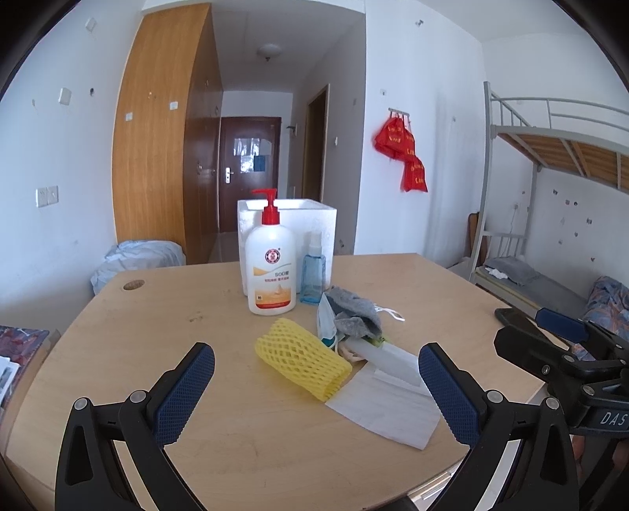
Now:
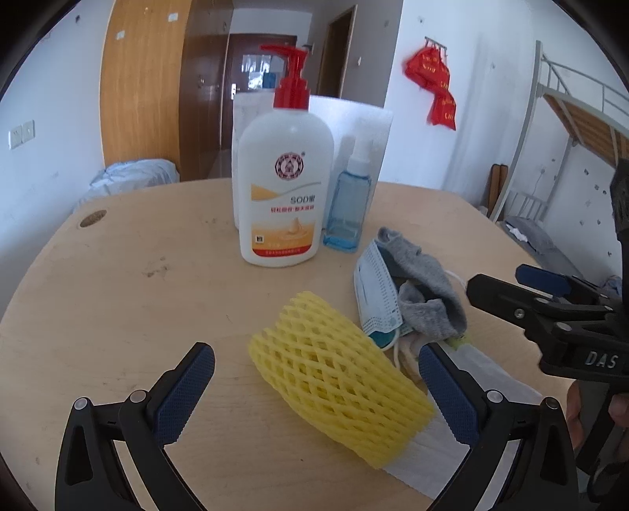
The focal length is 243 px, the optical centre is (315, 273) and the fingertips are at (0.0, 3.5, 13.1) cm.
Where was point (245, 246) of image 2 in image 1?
[251, 303]
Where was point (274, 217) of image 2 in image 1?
[267, 284]
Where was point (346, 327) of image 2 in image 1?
[303, 331]
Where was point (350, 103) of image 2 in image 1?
[308, 210]
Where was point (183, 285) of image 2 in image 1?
[214, 326]
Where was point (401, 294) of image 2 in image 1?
[336, 317]
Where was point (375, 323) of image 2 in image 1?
[324, 335]
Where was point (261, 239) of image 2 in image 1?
[260, 298]
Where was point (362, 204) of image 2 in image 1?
[320, 273]
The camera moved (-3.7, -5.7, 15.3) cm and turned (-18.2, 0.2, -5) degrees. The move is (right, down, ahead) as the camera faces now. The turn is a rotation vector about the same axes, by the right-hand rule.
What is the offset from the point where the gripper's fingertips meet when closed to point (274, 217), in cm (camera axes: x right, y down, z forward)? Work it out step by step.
Same point in image 1: (267, 284)
Lens distortion: too large to triangulate
Depth: about 19.8 cm
Right of the camera: about -3.5 cm
Down from the camera: about -4.7 cm
Offset = (right, down, depth) - fingertips = (-3.5, -4.7, 19.8) - (0.0, 3.5, 13.1) = (-3.5, -8.2, 6.7) cm
Between the fingers? no
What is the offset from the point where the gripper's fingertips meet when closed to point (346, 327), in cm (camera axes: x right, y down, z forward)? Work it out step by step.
Same point in image 1: (303, 331)
Lens distortion: small
With the camera's turn undone = (303, 331) rotated by (18.2, -0.2, 5) degrees = (301, 252)
Shift in y = 252 - 327 = -75 px
Pixels from centre = 252 - 273 = -21 px
Depth = (focal length * move down - pixels from centre * move ahead) / shift = (243 * (-5.7) - (-21) * 15.3) / (-75) = (-1385.1 - (-321.3)) / (-75) = -1063.8 / (-75) = 14.2 cm
Right of the camera = (x - centre x) * depth / focal length = (346 - 315) * 14.2 / 243 = 1.8 cm
Down from the camera = (y - centre y) * depth / focal length = (327 - 273) * 14.2 / 243 = 3.2 cm
Offset = (right, down, depth) - fingertips = (1.8, 3.2, 14.2) - (0.0, 3.5, 13.1) = (1.8, -0.3, 1.1) cm
Between the fingers? maybe
